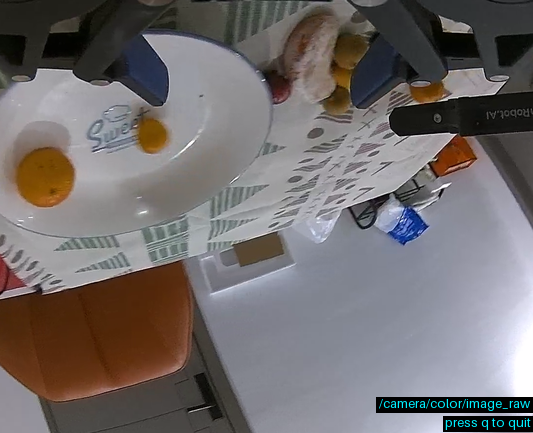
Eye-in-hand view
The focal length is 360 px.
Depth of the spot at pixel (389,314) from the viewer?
Its depth is about 1.89 meters.

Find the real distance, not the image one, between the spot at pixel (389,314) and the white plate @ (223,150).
approx 1.85 meters

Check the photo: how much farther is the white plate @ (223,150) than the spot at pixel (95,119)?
Roughly 0.06 meters farther from the camera.

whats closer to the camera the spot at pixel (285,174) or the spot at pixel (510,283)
Looks like the spot at pixel (285,174).

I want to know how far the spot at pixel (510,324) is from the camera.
The spot at pixel (510,324) sits about 2.02 meters away.

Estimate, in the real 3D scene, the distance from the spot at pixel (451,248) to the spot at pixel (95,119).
Roughly 2.38 meters in a straight line.

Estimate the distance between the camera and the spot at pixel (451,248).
That's 2.18 meters.

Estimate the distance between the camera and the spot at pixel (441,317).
The spot at pixel (441,317) sits about 1.94 meters away.

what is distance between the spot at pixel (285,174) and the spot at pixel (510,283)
Roughly 2.52 meters in a straight line.

